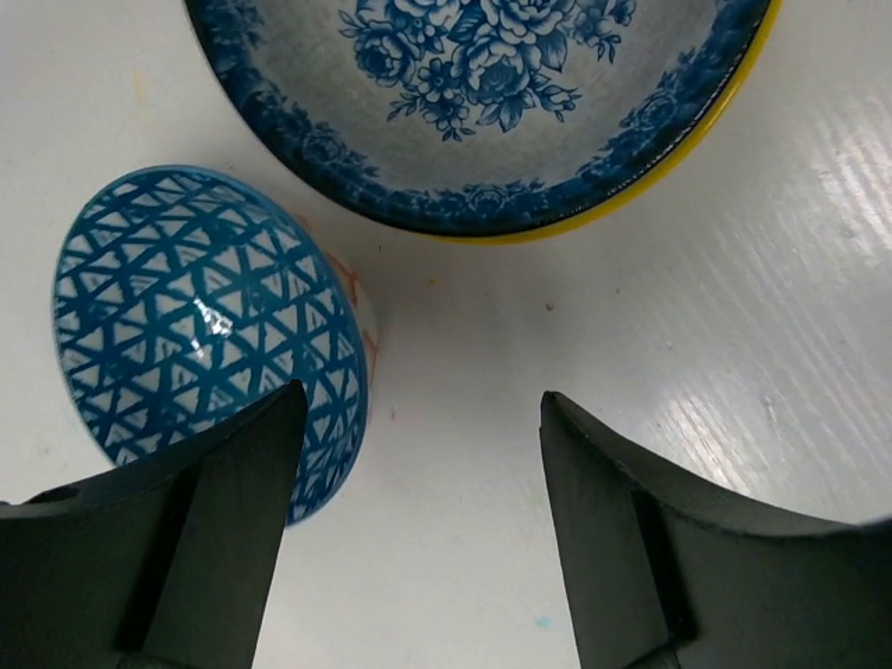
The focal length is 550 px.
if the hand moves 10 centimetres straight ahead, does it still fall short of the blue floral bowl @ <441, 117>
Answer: No.
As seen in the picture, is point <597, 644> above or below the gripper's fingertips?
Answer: Below.
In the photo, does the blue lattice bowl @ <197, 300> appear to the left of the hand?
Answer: Yes.
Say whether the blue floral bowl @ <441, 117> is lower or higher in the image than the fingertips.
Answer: Higher.
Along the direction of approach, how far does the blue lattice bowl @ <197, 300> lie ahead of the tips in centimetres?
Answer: Approximately 5.4 centimetres.
